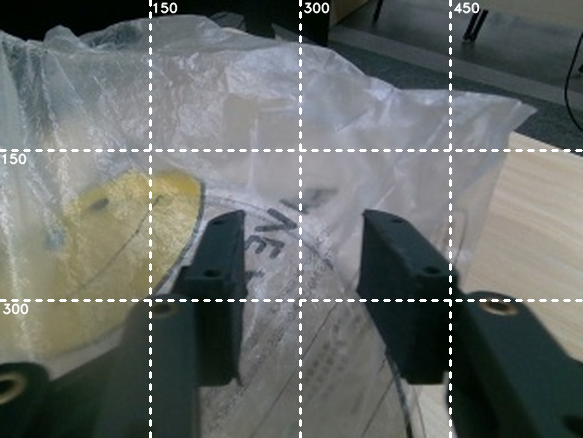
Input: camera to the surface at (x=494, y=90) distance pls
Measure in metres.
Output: 1.43
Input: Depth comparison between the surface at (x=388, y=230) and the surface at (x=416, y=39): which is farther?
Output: surface at (x=416, y=39)
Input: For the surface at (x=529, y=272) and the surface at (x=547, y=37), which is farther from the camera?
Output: surface at (x=547, y=37)
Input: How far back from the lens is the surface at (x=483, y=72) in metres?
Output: 1.50
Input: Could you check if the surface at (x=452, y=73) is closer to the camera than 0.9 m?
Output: nope
